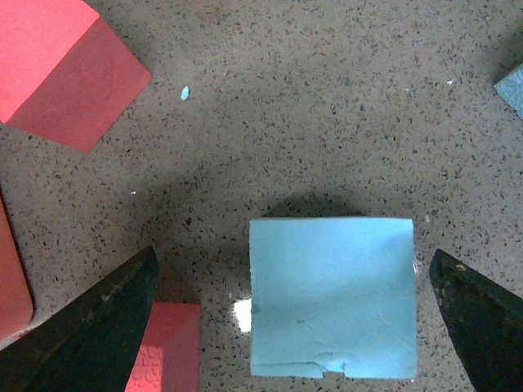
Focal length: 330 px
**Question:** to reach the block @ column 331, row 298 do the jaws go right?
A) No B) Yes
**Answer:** B

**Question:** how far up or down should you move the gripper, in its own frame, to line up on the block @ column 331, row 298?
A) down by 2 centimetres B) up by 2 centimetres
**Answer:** A

